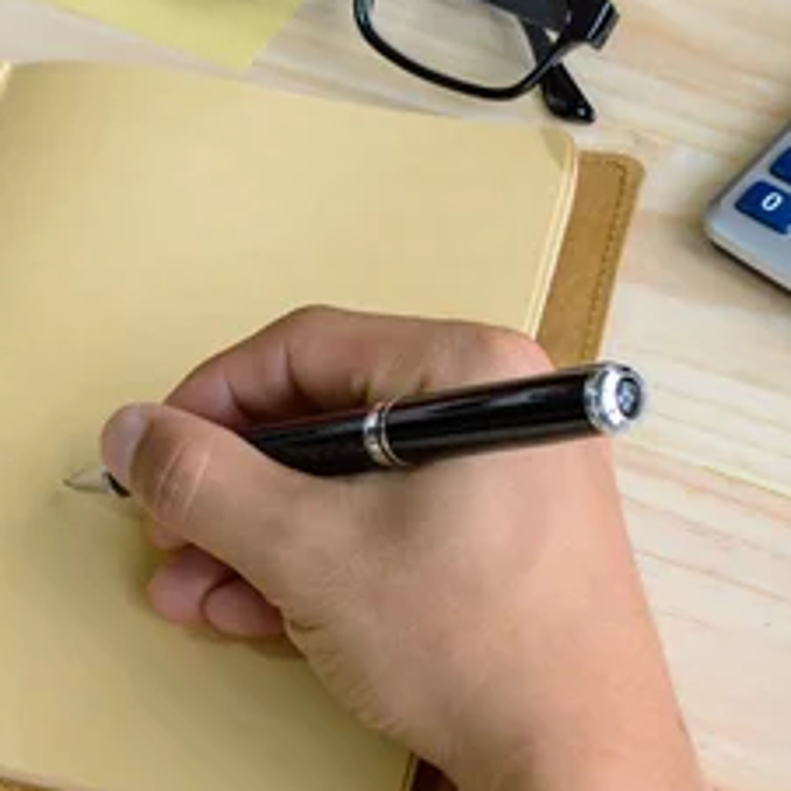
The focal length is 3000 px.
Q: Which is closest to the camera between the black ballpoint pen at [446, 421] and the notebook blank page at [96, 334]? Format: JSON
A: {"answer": "black ballpoint pen"}
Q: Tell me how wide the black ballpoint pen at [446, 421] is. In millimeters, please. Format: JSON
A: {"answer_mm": 14}
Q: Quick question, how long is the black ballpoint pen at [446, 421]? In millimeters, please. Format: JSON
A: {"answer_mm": 126}
